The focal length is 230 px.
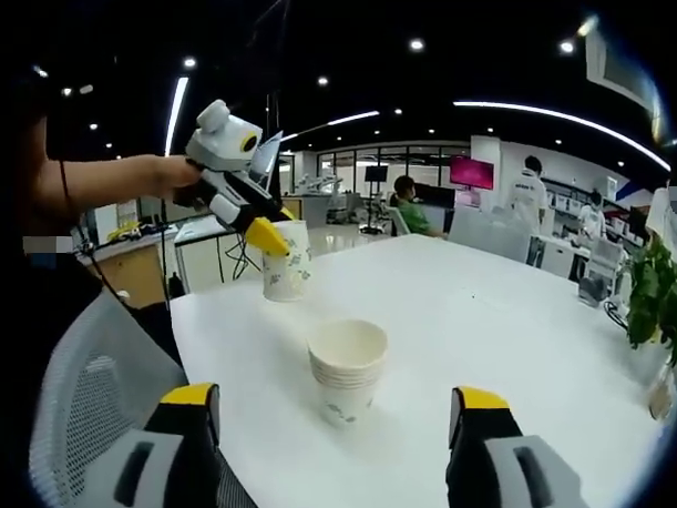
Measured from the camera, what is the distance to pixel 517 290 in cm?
56.7

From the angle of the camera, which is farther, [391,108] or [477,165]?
[391,108]

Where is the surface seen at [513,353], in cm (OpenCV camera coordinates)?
(31.8, 16.9, 30.4)

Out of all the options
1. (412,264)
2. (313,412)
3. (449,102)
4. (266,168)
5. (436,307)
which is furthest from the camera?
(449,102)

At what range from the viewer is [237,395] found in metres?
0.239

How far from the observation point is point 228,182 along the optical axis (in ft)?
0.888

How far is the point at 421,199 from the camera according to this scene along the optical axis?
4.699 m

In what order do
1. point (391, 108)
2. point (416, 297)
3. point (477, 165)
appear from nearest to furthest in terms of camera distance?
point (416, 297) < point (477, 165) < point (391, 108)

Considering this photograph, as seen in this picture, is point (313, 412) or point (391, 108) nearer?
point (313, 412)

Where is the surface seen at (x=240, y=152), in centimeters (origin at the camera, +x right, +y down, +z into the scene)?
(-11.4, -12.3, 24.1)

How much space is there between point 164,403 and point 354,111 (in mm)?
5264

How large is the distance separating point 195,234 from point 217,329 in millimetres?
289

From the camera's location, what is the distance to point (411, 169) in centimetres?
530.7

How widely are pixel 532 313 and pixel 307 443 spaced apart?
59.0 cm

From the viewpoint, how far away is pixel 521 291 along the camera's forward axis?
1.831ft

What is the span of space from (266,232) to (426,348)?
303 mm

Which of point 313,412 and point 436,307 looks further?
point 436,307

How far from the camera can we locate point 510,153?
3.641 metres

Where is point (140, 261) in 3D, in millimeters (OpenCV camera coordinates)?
(-1601, 14, 1386)

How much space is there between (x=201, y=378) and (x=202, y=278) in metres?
2.451

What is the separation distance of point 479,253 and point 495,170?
4.303 meters

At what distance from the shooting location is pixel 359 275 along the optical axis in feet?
2.139

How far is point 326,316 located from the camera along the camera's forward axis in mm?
439
